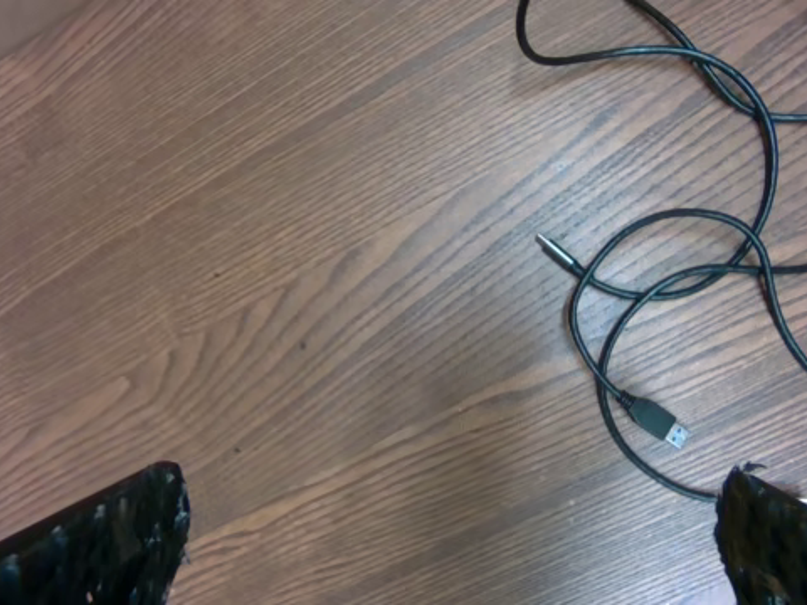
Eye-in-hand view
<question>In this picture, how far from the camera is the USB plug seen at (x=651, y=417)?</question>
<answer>approx. 32.0 cm</answer>
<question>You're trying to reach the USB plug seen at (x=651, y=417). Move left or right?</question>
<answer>right</answer>
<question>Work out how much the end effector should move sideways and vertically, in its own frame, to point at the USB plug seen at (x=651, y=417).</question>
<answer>11.2 cm to the right, 12.9 cm down</answer>
